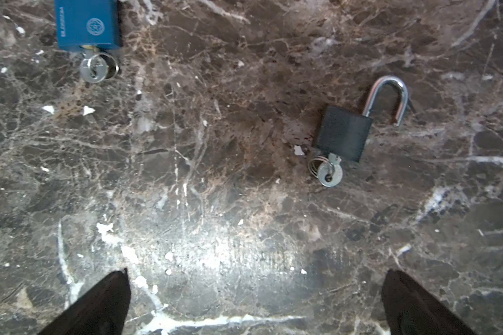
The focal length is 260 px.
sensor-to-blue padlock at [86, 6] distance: 16 centimeters
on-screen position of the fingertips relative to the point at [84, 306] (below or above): Above
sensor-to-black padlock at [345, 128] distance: 16 centimeters
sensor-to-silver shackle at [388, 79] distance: 17 centimeters
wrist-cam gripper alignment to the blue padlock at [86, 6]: Left 10 centimeters; up 9 centimeters
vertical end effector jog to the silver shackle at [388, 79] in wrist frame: Up 5 centimeters
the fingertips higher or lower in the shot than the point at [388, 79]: Lower
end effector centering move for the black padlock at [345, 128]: Right 6 centimeters; up 2 centimeters
